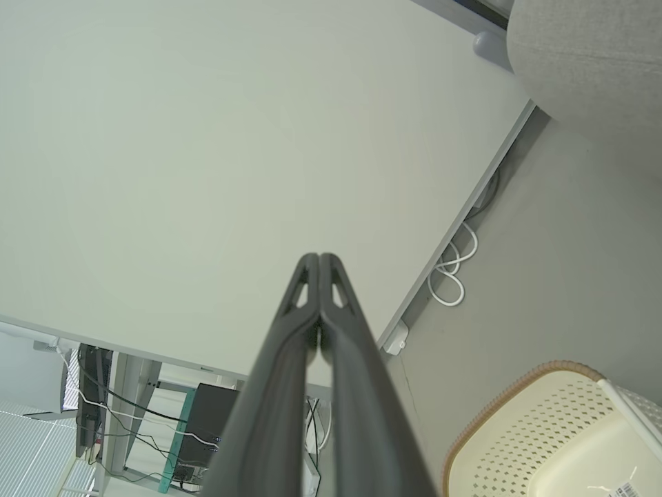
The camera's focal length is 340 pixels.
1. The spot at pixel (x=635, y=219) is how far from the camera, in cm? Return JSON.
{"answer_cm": 49.9}
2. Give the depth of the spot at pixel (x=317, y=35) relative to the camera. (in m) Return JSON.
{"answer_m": 0.582}
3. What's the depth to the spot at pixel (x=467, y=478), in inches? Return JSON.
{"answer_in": 19.2}
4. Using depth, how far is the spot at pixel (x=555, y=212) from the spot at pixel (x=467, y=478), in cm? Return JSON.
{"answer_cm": 48.6}
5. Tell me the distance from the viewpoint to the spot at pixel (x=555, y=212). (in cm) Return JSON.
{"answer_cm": 63.9}
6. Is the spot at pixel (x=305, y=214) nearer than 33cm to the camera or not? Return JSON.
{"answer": false}
